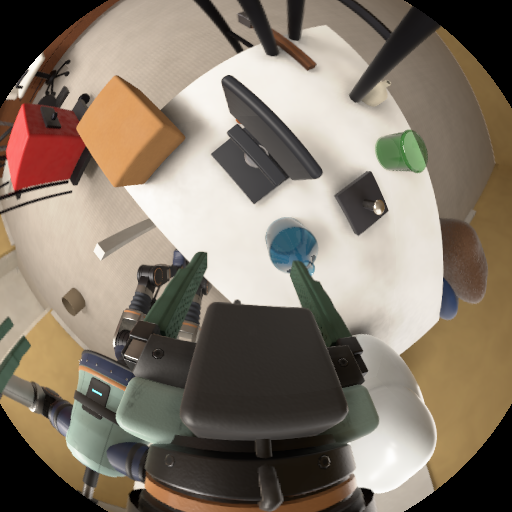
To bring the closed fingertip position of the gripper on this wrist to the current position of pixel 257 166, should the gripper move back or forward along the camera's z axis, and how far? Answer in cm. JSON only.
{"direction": "forward", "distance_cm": 11.3}

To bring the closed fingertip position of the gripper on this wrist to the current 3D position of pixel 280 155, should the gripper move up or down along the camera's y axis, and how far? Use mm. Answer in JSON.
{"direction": "up", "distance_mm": 122}

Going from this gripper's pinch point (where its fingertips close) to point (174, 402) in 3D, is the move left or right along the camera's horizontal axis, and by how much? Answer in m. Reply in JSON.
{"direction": "left", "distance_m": 0.017}

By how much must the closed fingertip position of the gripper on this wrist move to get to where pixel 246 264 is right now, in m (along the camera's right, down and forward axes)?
(-0.018, 0.014, 0.288)

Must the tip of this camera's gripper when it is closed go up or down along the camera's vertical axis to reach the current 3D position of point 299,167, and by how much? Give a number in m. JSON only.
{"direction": "up", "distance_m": 0.096}

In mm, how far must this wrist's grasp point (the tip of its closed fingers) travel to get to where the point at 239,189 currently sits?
268

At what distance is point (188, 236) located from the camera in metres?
0.422

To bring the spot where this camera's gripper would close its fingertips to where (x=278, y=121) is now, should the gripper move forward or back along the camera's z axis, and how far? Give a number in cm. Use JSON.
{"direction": "back", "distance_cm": 4.3}

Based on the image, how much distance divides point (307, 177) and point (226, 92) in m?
0.125

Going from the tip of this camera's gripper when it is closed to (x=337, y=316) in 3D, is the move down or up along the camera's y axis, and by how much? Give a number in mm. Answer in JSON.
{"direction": "down", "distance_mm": 28}

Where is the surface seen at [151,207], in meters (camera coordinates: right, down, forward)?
(-0.266, -0.123, 0.388)

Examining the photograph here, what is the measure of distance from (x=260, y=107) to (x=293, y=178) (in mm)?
109

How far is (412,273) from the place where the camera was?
1.610ft

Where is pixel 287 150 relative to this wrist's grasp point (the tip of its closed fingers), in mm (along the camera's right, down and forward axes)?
(36, -108, -22)

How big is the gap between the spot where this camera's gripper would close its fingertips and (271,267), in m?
0.297

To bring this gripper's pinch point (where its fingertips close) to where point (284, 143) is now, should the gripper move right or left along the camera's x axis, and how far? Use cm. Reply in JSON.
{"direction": "right", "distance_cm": 3.2}

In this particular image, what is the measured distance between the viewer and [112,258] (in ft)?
4.032

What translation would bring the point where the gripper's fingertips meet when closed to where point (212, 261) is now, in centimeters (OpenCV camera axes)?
(-10.6, 0.6, 28.2)

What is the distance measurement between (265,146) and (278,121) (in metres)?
0.078

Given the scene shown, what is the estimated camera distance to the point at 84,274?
1290 mm
